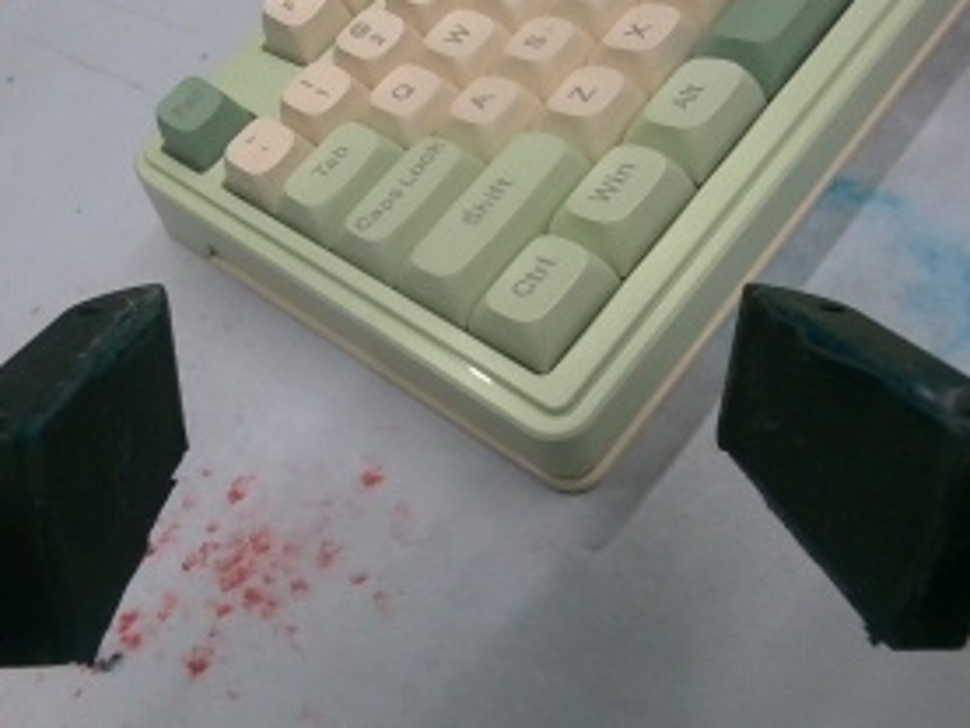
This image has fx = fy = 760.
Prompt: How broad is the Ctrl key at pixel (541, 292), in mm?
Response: 17 mm

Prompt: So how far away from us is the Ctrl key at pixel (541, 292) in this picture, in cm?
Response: 13.0 cm

